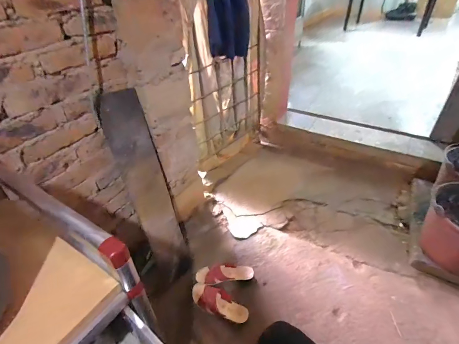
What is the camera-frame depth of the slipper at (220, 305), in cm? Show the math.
Edge pixels: (192, 290), (249, 314)
Real span parallel to the image plane ≈ 23.8 cm
Span in the image = √((249 − 192)² + (314 − 290)²) = 62 px
Focal length ≈ 270 px
Distance = focal length × real span / span in the image = 270 × 23.8 / 62 = 103.6 cm
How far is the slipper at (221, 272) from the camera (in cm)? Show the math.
Edge pixels: (195, 277), (253, 270)
Real span parallel to the image plane ≈ 25.0 cm
Span in the image = √((253 − 195)² + (277 − 270)²) = 58 px
Distance = focal length × real span / span in the image = 270 × 25.0 / 58 = 116.4 cm
